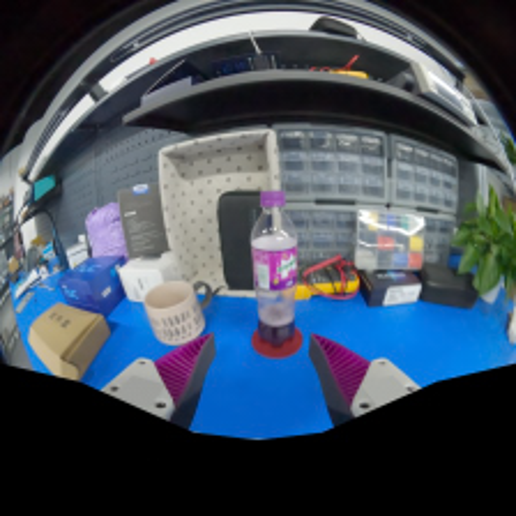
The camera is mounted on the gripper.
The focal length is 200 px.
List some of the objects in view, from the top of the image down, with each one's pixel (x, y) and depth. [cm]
- clear plastic drawer cabinet: [316, 162]; 40.3 cm
- polka dot fabric bin: [194, 173]; 43.5 cm
- black case: [238, 210]; 37.4 cm
- purple bag: [102, 224]; 45.8 cm
- plastic bottle: [272, 236]; 23.0 cm
- white box: [139, 275]; 41.2 cm
- beige mug: [173, 314]; 28.4 cm
- red round coaster: [293, 344]; 30.9 cm

